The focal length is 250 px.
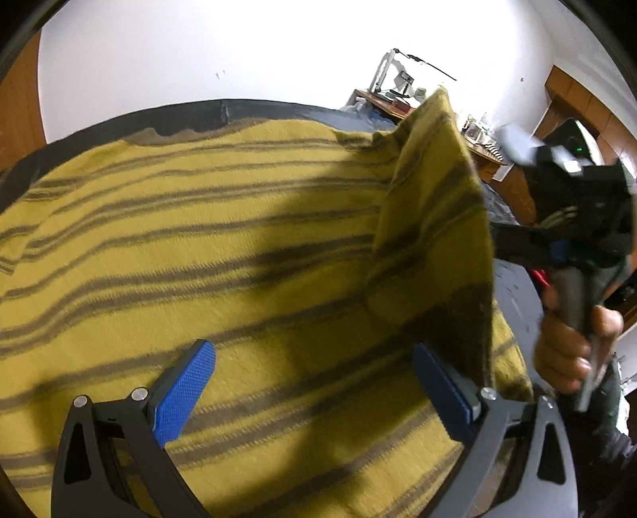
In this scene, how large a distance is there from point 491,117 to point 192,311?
310.7cm

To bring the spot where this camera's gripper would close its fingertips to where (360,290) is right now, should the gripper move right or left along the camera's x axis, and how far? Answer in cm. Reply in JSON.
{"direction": "right", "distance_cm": 3.4}

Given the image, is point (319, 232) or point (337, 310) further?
point (319, 232)

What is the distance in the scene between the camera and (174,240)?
157 millimetres

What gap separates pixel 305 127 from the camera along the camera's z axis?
1.015 ft

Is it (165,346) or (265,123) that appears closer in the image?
(165,346)

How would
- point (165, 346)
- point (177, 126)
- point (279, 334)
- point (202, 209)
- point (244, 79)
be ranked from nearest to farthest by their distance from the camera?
point (165, 346) → point (279, 334) → point (202, 209) → point (177, 126) → point (244, 79)

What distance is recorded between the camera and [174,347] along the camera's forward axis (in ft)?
0.37

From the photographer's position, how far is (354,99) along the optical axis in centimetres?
146.4

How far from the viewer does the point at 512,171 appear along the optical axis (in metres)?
2.48

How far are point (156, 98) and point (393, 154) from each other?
1.47 meters

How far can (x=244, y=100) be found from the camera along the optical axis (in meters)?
0.38

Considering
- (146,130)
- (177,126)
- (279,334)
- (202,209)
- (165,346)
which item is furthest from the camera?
(177,126)

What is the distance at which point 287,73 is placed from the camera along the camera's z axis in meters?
1.16

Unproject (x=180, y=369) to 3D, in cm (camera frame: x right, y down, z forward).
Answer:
(-5.3, 3.8, 8.3)

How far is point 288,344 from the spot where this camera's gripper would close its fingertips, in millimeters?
16

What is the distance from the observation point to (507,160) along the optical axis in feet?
7.49

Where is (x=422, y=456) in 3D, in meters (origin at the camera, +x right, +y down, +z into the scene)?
(0.066, 0.111, 0.110)

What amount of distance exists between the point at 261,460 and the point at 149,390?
63 millimetres

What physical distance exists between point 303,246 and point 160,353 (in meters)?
0.12

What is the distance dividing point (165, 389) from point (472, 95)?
2754mm

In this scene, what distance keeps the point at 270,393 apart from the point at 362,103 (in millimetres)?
1773

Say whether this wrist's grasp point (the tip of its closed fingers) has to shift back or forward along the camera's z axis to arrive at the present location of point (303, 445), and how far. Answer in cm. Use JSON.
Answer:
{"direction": "back", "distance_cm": 2.8}

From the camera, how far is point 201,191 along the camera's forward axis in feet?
0.64

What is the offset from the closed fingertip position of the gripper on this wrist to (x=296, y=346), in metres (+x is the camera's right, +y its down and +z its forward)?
(-0.010, 0.007, 0.006)

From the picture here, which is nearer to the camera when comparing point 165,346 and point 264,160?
point 165,346

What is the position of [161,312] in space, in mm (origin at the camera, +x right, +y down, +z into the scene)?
(-88, 22, 123)
